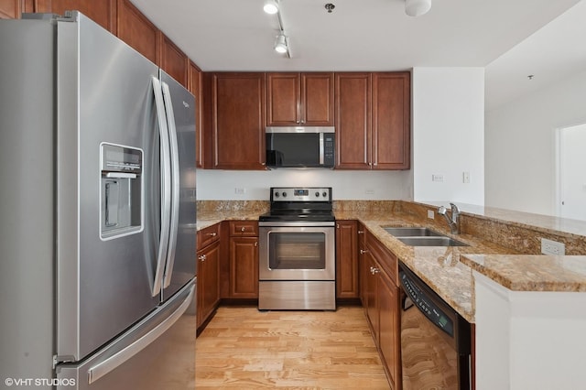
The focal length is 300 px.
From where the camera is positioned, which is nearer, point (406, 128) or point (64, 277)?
point (64, 277)

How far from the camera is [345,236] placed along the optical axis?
3.04 metres

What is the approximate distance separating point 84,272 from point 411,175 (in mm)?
3063

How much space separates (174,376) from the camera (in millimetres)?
1290

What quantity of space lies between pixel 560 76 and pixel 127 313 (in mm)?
5571

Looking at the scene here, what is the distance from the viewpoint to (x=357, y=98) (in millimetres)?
3230

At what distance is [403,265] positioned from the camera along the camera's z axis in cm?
146

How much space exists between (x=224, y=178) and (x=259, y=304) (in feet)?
5.07

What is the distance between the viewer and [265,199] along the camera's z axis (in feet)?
11.9

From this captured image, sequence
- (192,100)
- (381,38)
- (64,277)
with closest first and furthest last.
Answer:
(64,277) → (192,100) → (381,38)

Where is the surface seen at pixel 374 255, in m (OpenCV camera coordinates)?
(0.62, 0.46, 2.27)

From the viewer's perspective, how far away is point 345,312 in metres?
2.91

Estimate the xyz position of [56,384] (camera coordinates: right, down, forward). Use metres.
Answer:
(-0.66, 0.53, 0.83)

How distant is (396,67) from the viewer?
10.2 ft

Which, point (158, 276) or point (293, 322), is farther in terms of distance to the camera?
point (293, 322)

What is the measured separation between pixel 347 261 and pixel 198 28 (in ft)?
8.09

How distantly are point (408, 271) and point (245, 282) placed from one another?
203cm

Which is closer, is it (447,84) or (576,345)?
(576,345)

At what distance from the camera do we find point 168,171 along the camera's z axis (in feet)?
3.95

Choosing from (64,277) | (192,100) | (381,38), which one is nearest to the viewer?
(64,277)

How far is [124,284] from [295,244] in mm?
2070

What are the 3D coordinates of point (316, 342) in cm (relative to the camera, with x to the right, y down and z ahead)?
(18, 116, 234)

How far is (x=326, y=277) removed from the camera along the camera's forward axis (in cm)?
296
